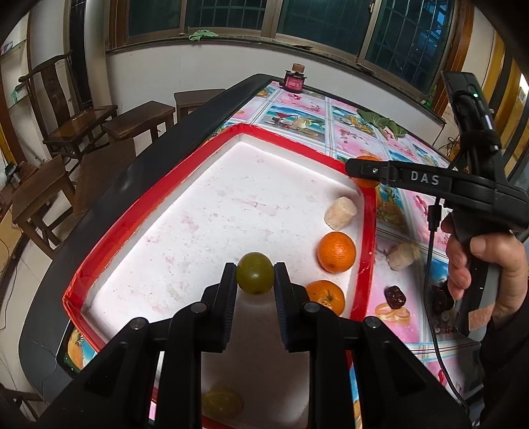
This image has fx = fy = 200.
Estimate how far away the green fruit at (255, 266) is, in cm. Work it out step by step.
Actual span ≈ 2.5 cm
Opposite edges: (255, 251), (255, 294)
Span in the image = 294 − 251 = 43 px
Distance from the camera = focal length × actual span / span in the image = 200 × 2.5 / 43 = 11.6 cm
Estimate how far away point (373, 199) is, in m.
0.216
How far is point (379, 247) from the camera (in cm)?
20.7
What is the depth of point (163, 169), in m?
0.230
